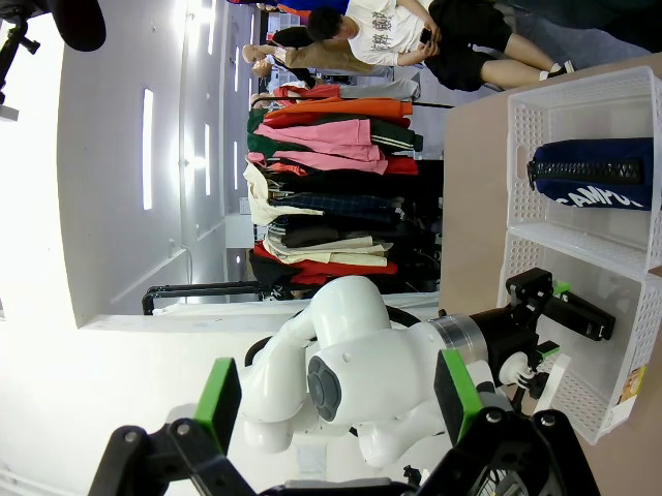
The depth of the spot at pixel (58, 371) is 1.75 metres.
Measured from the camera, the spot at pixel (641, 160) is 0.28 metres away.
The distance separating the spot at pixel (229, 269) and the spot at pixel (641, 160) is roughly 5.72 metres.
